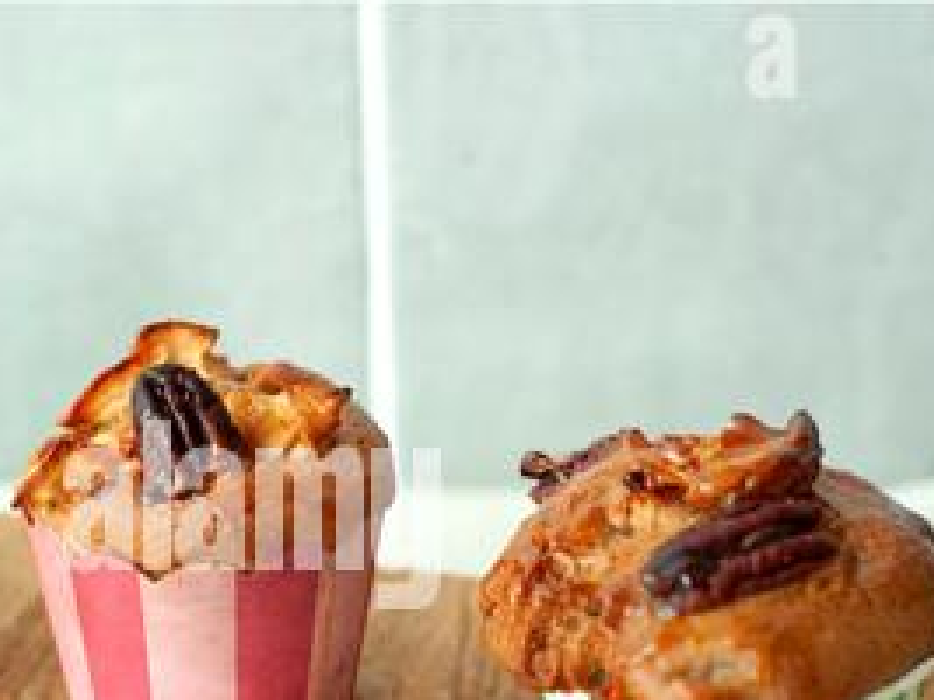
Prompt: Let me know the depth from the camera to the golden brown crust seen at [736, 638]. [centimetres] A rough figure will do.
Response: Approx. 47 centimetres.

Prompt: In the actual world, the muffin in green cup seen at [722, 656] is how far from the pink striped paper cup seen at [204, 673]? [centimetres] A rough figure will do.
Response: Approx. 10 centimetres.

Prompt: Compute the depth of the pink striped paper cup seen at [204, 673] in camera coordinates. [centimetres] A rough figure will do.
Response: Approx. 53 centimetres.

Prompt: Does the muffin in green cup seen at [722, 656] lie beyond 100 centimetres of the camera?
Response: No.

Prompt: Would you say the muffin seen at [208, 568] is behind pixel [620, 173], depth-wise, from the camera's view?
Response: No.

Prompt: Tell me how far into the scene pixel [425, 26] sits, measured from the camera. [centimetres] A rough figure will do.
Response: Approx. 62 centimetres.

